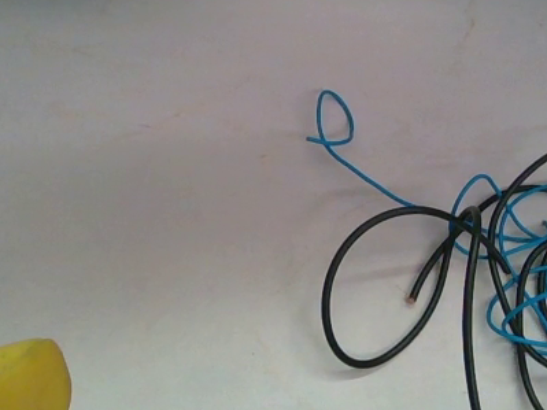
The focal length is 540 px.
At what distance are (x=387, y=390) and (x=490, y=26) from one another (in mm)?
199

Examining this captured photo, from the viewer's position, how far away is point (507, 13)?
287 millimetres

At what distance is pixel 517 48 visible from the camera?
0.917 ft

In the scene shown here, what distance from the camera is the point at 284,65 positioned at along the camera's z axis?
258 millimetres

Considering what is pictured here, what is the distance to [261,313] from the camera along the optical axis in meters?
0.220

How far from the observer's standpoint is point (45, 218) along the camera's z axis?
0.729 feet

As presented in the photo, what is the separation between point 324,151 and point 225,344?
94 millimetres

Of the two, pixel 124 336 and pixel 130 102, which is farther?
pixel 130 102

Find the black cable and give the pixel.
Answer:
(469, 276)

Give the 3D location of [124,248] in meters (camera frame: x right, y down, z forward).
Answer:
(-0.059, 0.017, 0.222)

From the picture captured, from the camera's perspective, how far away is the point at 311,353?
217 mm

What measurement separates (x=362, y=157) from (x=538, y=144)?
0.310 feet

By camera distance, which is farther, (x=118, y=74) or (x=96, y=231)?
(x=118, y=74)

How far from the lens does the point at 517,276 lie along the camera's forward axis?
234 millimetres

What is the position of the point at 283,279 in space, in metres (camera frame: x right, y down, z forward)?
(0.004, 0.030, 0.225)

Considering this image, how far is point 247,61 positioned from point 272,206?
0.073 metres

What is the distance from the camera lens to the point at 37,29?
248mm

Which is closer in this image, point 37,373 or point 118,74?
point 37,373
